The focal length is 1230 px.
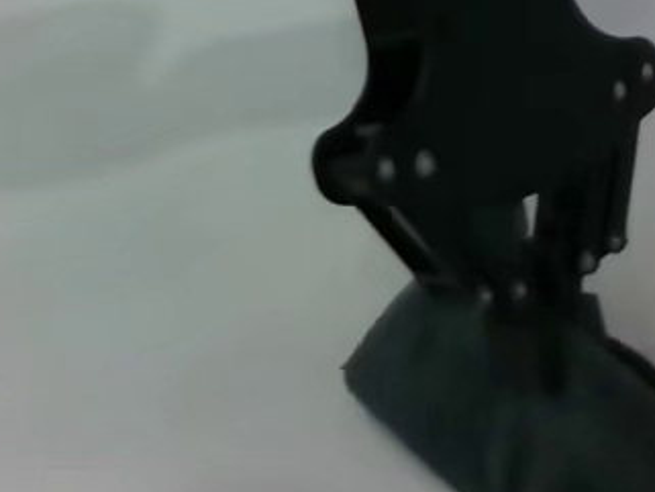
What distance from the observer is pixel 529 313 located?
1.016 feet

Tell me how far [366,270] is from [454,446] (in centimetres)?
8.3

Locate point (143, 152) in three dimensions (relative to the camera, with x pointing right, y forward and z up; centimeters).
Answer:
(-6.7, 44.7, 3.4)

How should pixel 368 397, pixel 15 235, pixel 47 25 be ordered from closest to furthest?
pixel 368 397, pixel 15 235, pixel 47 25

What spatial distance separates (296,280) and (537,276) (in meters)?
0.10

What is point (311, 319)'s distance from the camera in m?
0.38

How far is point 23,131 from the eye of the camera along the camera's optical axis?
463 millimetres

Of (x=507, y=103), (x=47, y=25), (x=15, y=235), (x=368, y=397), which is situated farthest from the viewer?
(x=47, y=25)

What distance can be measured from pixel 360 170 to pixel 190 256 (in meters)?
0.14

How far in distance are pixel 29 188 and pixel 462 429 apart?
0.19m

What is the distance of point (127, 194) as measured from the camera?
0.43 meters

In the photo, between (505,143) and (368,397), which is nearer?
(505,143)

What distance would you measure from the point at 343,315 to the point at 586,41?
0.423 feet

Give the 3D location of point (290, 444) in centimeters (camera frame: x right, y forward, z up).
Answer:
(-1.0, 35.0, -5.6)

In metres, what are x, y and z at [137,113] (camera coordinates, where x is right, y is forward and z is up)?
(-0.072, 0.464, 0.050)

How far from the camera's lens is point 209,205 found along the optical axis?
42.3cm

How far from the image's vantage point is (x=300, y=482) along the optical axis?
340 mm

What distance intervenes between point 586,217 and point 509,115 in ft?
0.14

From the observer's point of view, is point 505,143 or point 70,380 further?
point 70,380

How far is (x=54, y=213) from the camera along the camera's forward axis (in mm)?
428

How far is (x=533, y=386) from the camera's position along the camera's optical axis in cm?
31.5

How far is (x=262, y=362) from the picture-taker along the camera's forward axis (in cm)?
37.1

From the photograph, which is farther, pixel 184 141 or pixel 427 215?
pixel 184 141
